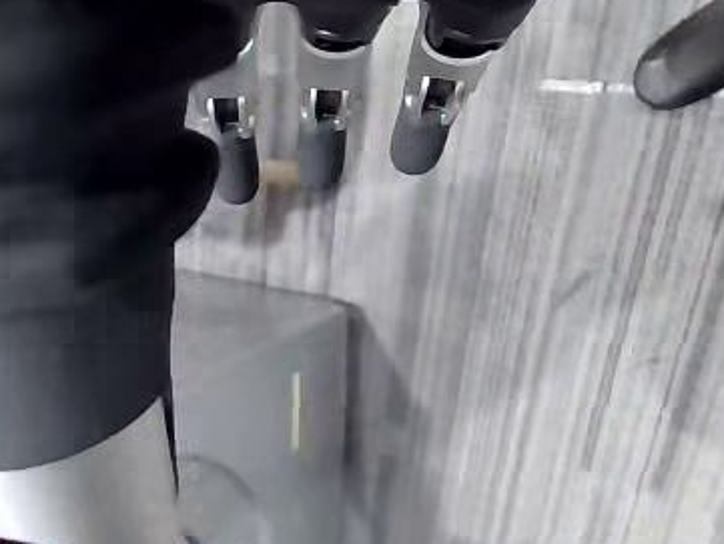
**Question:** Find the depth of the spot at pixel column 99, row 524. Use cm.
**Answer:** 6.4

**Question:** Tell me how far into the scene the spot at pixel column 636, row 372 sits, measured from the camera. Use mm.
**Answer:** 664

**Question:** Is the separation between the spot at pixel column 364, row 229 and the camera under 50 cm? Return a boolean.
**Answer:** false

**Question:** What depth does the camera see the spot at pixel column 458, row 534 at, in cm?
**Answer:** 80.8

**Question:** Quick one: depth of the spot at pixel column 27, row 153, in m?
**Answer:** 0.045

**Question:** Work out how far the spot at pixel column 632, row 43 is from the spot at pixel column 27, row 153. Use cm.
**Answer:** 65.5

